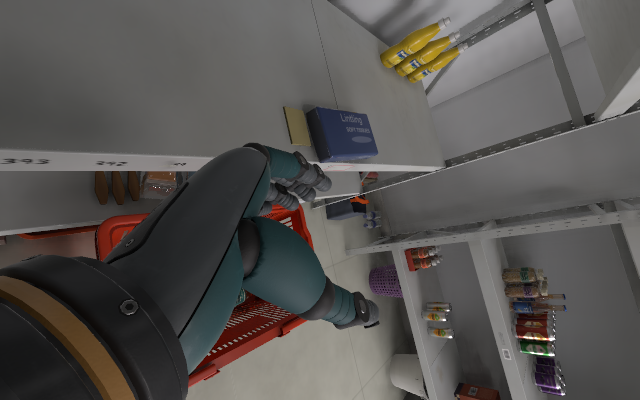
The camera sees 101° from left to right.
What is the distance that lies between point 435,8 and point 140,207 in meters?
1.156

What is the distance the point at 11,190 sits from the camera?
1.776 ft

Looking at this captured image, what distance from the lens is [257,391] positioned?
3.982ft

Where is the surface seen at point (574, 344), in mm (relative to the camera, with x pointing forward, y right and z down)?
(1533, 1466, 832)

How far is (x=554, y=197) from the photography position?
154.0cm

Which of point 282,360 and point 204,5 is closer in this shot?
point 204,5

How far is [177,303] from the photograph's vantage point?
2.69 inches

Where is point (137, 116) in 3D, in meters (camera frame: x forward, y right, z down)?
(0.324, -0.222, -0.102)

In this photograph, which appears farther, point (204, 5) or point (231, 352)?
point (231, 352)

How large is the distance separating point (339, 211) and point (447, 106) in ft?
3.514

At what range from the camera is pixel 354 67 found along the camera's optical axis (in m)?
0.773

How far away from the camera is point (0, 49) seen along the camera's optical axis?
252 mm

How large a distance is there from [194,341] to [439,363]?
203.4cm

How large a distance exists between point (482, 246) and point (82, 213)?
5.085 feet

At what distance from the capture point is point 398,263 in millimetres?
1639

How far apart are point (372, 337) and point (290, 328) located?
1493mm

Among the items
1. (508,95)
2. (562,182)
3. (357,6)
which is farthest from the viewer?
(508,95)

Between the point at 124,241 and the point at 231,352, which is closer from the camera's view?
the point at 124,241

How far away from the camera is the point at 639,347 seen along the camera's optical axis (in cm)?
136.9

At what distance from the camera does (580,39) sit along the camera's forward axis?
142.0 centimetres

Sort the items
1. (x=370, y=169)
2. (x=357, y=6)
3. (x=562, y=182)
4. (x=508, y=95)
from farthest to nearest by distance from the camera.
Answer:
(x=508, y=95), (x=562, y=182), (x=357, y=6), (x=370, y=169)

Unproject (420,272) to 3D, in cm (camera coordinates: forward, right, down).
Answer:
(177.1, 66.9, 48.2)

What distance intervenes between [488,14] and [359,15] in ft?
1.848
